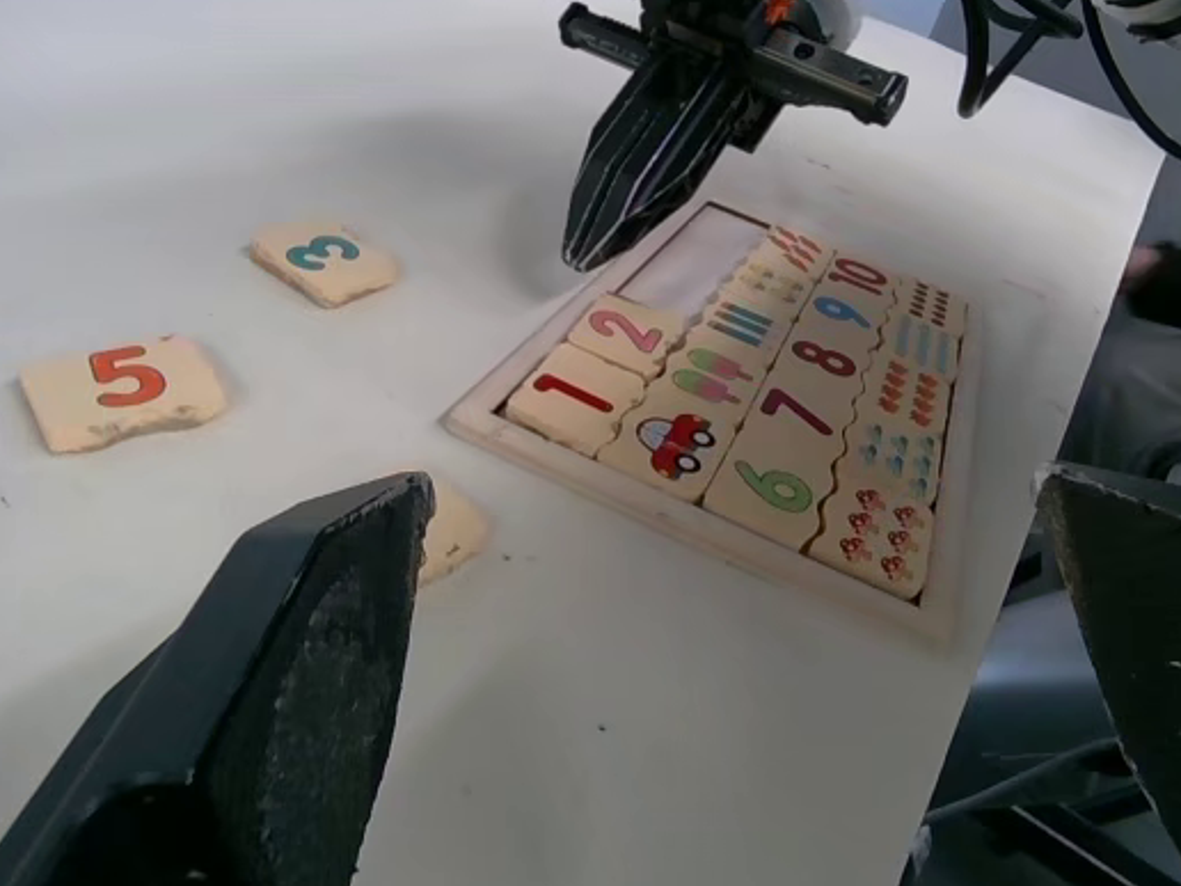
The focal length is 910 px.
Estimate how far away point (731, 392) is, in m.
0.26
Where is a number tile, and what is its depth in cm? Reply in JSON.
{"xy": [99, 399], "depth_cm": 19.5}
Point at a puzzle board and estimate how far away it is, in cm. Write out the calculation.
Pixel: (751, 388)
Endpoints: (562, 312), (967, 476)
Apparent size = √((967 - 562)² + (476 - 312)²) = 437 px
True size ≈ 12.9 cm
Distance from the camera = focal length × true size / apparent size = 910 × 12.9 / 437 = 26.9 cm
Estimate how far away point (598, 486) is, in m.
0.22
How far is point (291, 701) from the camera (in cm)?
6.5
